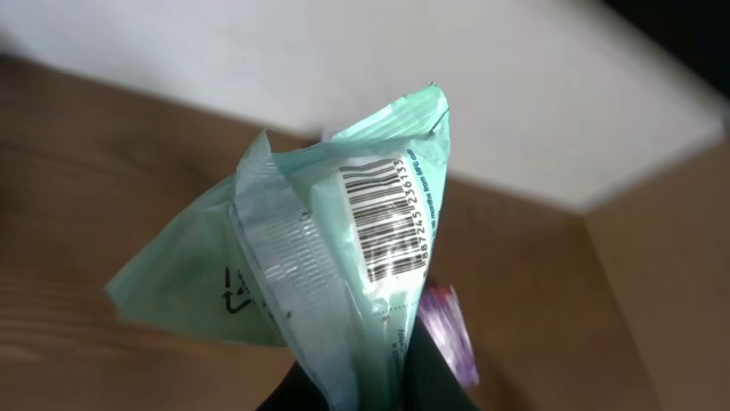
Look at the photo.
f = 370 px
**Question:** Who's farther from the camera here, the spot at pixel (x=451, y=298) or the spot at pixel (x=368, y=322)? Answer in JSON.
**Answer:** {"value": "spot at pixel (x=451, y=298)"}

**Question:** Who's farther from the camera here, the spot at pixel (x=195, y=306) or the spot at pixel (x=346, y=120)? Answer in JSON.
**Answer:** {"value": "spot at pixel (x=346, y=120)"}

**Question:** Who's farther from the camera here, the spot at pixel (x=32, y=107) or the spot at pixel (x=266, y=160)? Answer in JSON.
**Answer:** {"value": "spot at pixel (x=32, y=107)"}

**Question:** Work out how far the spot at pixel (x=480, y=125) is from the camera's viewpoint. I need it in centimetres. Answer in JSON.
**Answer:** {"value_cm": 65}

**Question:** What distance separates the spot at pixel (x=368, y=322) from the spot at pixel (x=195, y=306) (centimetres)? Answer in JSON.
**Answer:** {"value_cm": 5}

